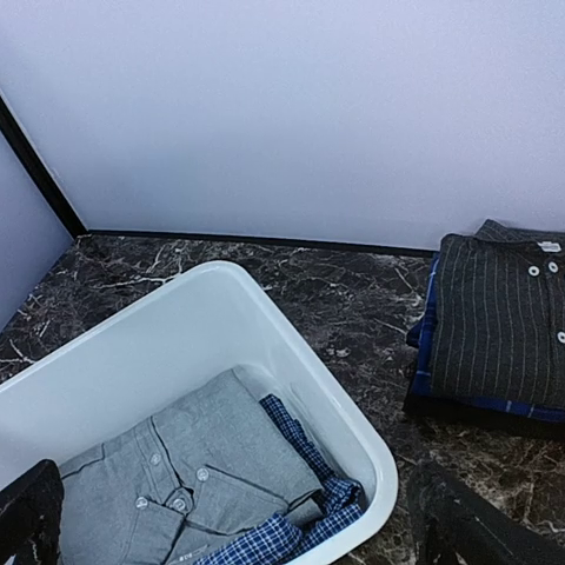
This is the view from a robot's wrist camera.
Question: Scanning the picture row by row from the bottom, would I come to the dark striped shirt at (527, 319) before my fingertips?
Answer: no

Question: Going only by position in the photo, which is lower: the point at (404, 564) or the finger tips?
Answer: the point at (404, 564)

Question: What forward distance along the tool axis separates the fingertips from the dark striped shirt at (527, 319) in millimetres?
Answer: 195

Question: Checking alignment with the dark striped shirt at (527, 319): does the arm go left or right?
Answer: right

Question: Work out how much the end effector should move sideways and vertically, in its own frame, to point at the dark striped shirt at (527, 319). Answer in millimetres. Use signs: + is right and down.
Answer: [266, 72]

